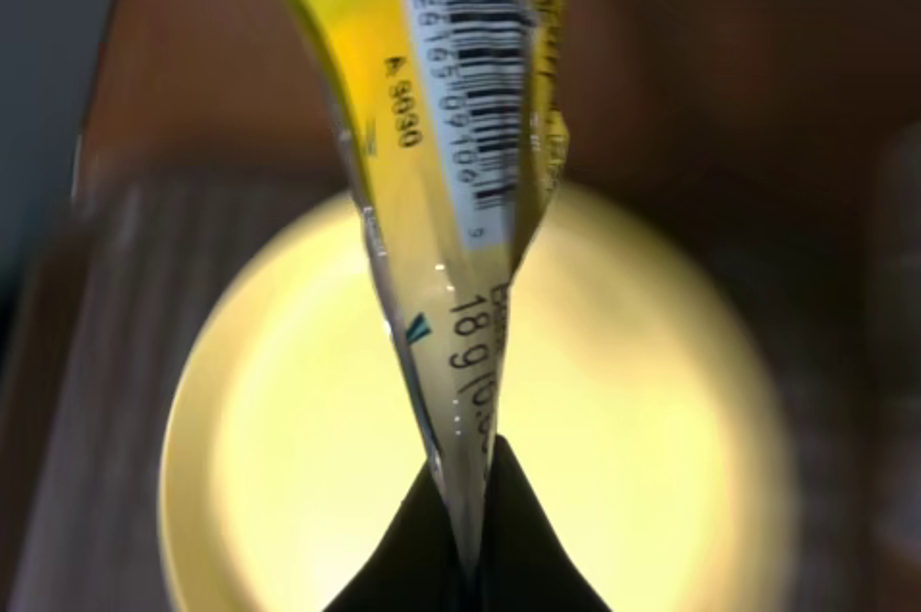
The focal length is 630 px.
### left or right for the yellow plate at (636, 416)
right

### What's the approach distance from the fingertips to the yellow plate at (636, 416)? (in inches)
3.5 inches

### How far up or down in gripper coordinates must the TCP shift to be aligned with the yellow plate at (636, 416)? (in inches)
down by 2.2 inches

